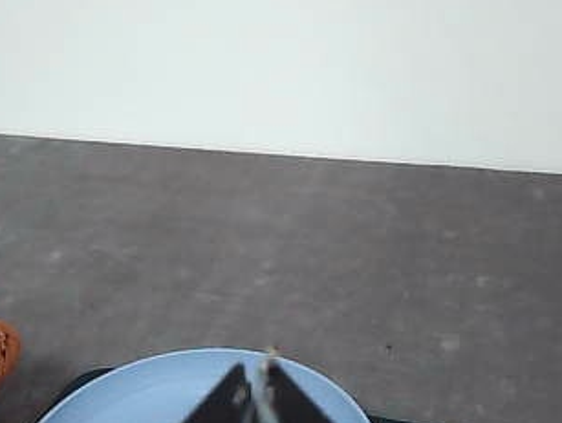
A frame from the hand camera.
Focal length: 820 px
the spot at pixel <431, 193> distance from viewpoint:
75.7 cm
distance camera to the spot at pixel <475, 35>:
74.1 cm
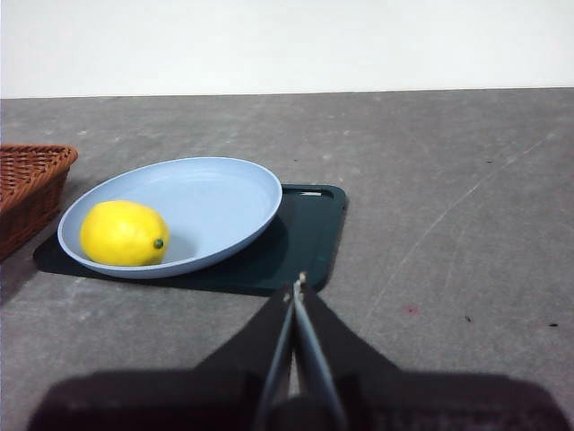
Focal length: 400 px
the spot at pixel <186, 19> distance from viewpoint:
72.5 cm
distance camera to the spot at pixel <147, 146>:
58.7 cm
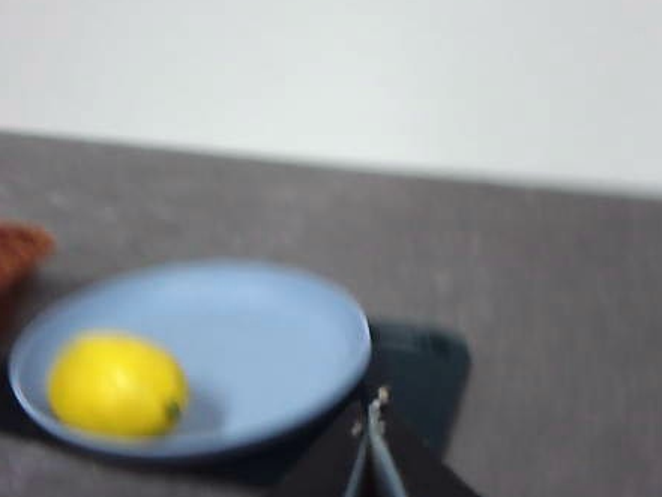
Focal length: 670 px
the spot at pixel <434, 263> distance from viewpoint:
56.2 cm
distance camera to the spot at pixel <84, 105>:
88.5 cm
